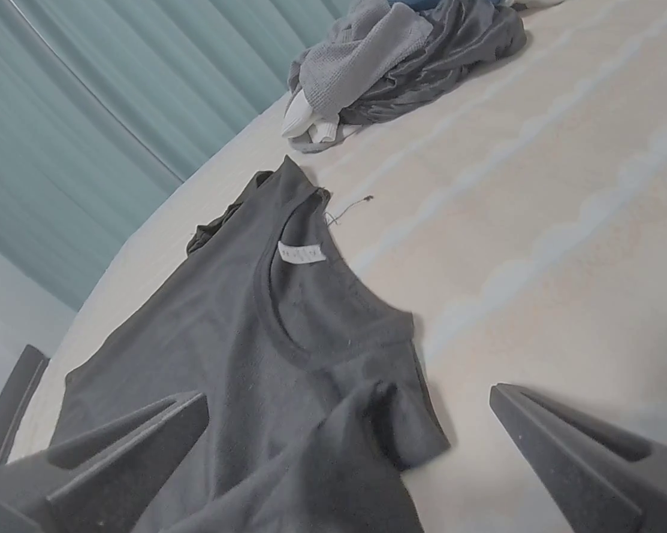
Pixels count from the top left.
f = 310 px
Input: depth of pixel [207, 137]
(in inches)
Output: Approximately 58.7 in.
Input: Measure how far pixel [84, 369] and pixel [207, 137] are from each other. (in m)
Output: Approximately 1.387 m.
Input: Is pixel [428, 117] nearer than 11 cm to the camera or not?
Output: No.
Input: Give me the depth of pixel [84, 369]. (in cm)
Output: Approximately 42.7 cm.
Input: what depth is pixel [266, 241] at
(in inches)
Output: Approximately 11.0 in.
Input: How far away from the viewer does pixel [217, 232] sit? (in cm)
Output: Approximately 35.0 cm.
